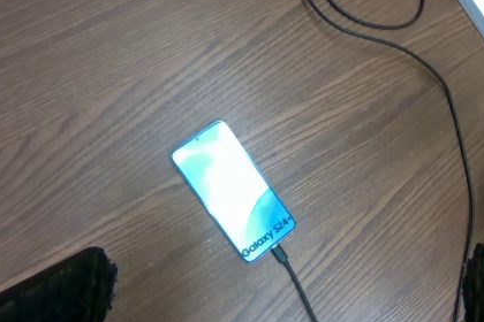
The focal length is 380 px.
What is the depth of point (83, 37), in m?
0.43
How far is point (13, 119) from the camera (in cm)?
40.3
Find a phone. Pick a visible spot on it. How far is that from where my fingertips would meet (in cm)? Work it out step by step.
Where the fingertips would meet: at (290, 268), depth ≈ 9.5 cm
Phone: at (212, 160), depth ≈ 44.1 cm
Ahead = object depth - fingertip depth = 44.1 - 9.5 = 34.6 cm
Right of the fingertips ≈ -9.5 cm
Down from the fingertips ≈ -0.5 cm
Straight-line distance = √(ahead² + right² + down²) = √(34.6² + (-9.5)² + (-0.5)²) = 35.9 cm
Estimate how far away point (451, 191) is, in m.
0.52
